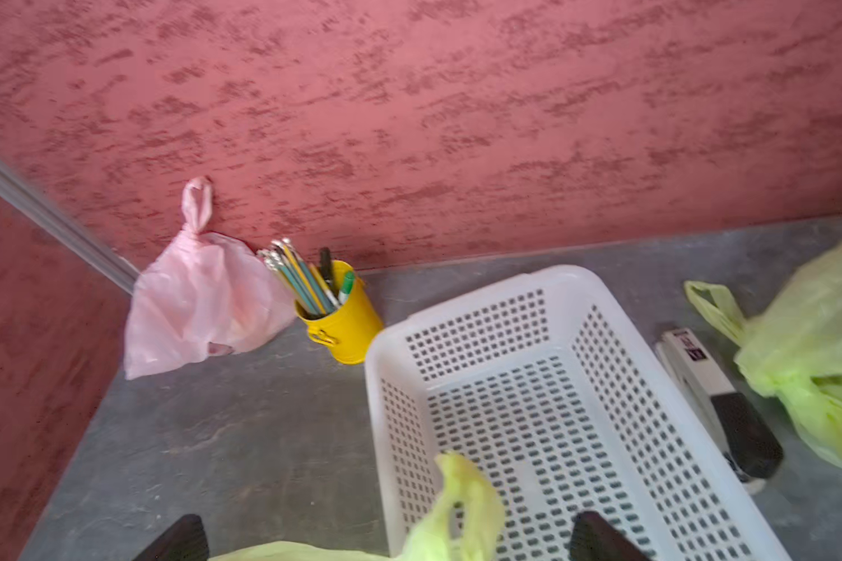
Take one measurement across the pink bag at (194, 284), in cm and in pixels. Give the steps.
Real size ≈ 21.9 cm
Edge pixels: (125, 335), (247, 247)
Size in pixels = √((247 − 125)² + (335 − 247)²) = 150 px
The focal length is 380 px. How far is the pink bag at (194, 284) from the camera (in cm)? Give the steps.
Depth = focal length × real size ÷ size in pixels = 380 × 21.9 ÷ 150 = 55.5 cm
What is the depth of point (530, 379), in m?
0.460
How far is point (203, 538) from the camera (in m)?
0.095
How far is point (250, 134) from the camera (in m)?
0.496
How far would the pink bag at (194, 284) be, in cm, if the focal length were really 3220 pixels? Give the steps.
Depth = focal length × real size ÷ size in pixels = 3220 × 21.9 ÷ 150 = 470.1 cm
